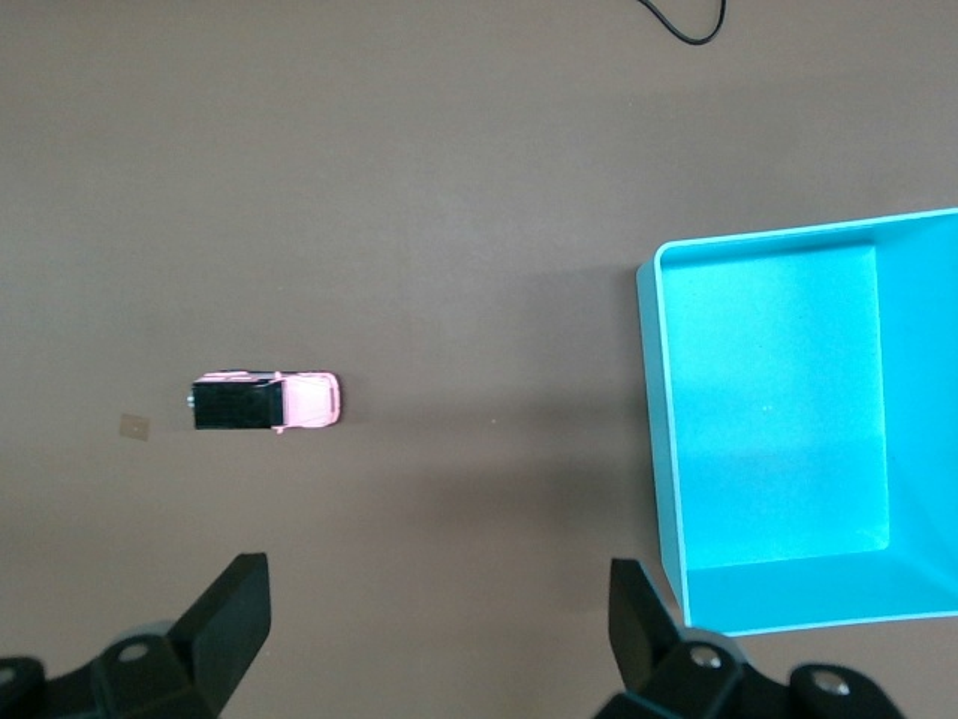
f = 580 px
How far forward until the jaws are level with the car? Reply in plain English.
Approximately 29.7 cm.

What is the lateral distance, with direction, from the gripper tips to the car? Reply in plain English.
Just about 18.5 cm to the left.

